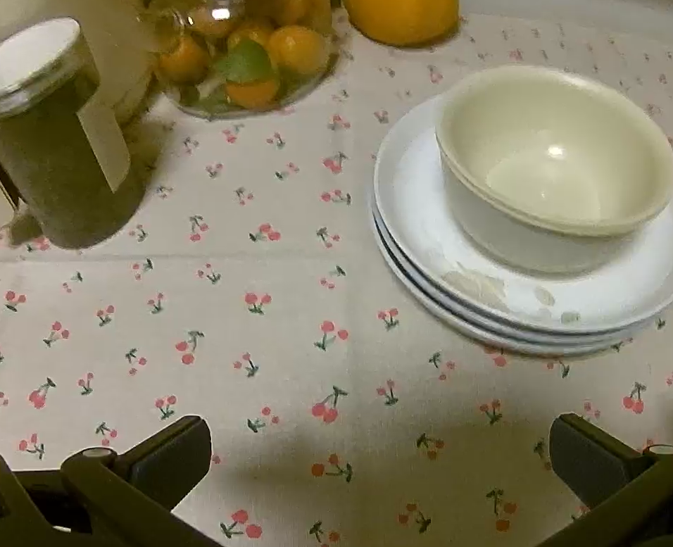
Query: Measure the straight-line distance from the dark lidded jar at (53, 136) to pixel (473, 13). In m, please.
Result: The distance is about 0.392 m.
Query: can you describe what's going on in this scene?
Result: a table with a cherry-print covering has some white plates stacked on the right with a cream bowl on top. on the left there's a dark jar with a white lid, and near the back a clear glass container holds small orange fruits. two dark gripper fingers poke in from the bottom corners.
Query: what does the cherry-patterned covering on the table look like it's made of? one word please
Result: fabric
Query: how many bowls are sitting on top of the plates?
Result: just one
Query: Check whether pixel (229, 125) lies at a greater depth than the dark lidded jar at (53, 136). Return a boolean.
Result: True
